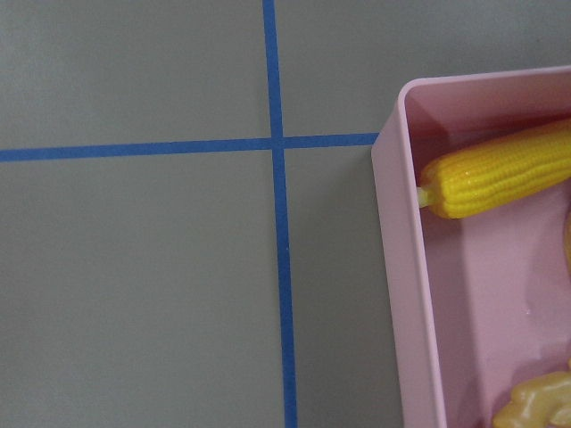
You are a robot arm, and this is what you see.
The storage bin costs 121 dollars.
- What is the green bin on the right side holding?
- The bin is pink rather than green, and it holds a corn cob and some other yellowish items.
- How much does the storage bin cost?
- 121 dollars
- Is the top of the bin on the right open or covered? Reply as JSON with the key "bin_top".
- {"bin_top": "open"}
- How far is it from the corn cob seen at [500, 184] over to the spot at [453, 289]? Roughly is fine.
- The distance is about 94 millimeters.
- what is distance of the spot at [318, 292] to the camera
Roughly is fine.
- Close to 339 millimeters.
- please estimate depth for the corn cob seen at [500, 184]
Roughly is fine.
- 304 millimeters or so.
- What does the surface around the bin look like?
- It is a flat grey surface marked with crossing blue lines.
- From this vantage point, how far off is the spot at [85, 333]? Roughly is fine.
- 326 millimeters.
